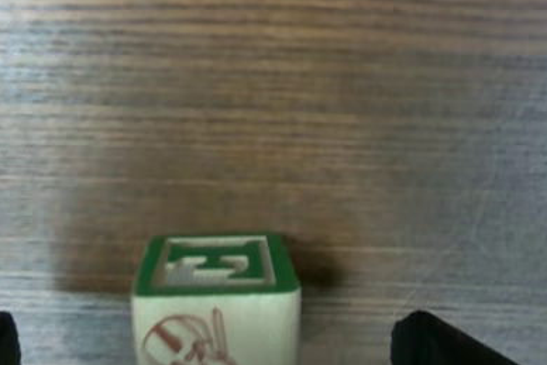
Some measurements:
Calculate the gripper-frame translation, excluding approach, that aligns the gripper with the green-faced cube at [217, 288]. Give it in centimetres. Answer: 0.2 cm to the right, then 1.8 cm up
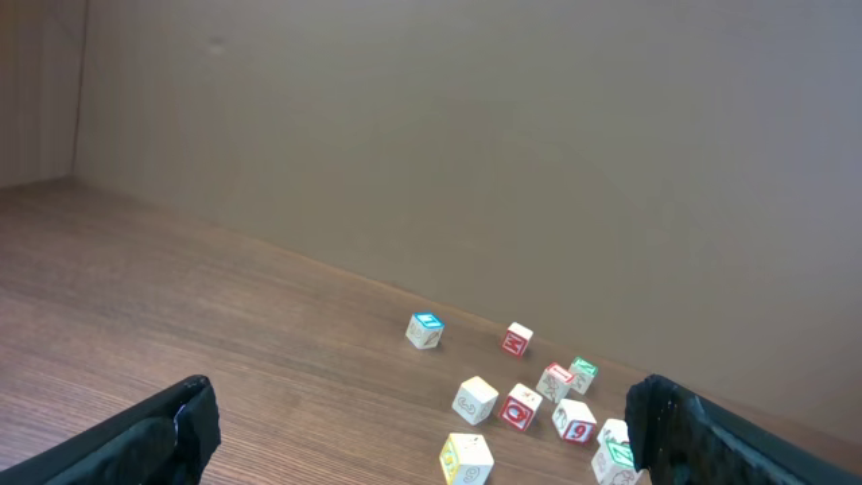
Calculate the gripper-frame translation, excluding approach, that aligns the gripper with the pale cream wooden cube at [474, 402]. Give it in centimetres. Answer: 4.1 cm to the right, then 25.3 cm down
